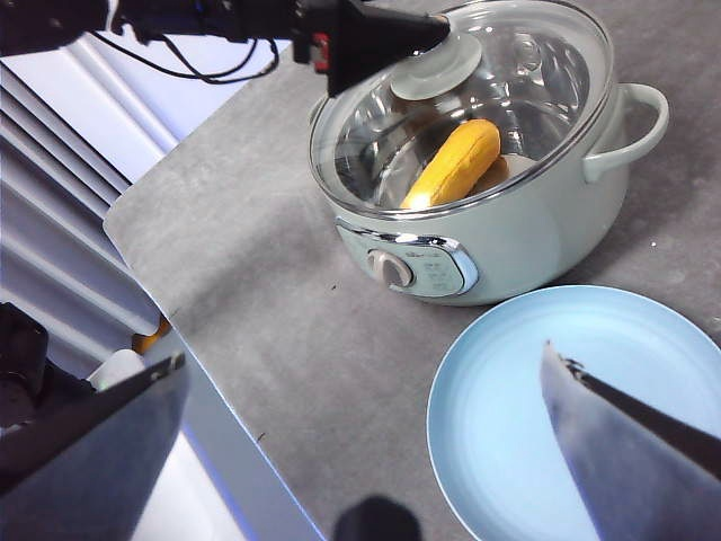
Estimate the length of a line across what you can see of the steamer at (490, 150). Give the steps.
Actual size: about 22.7 cm
Edge pixels: (350, 252), (613, 63)
Apparent size = sqrt((613 - 350)^2 + (252 - 63)^2) = 324 px
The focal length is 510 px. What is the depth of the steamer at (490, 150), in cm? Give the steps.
Distance = focal length * actual size / apparent size = 510 * 22.7 / 324 = 35.7 cm
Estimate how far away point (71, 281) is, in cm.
149.3
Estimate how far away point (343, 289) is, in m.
0.513
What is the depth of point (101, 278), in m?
1.546
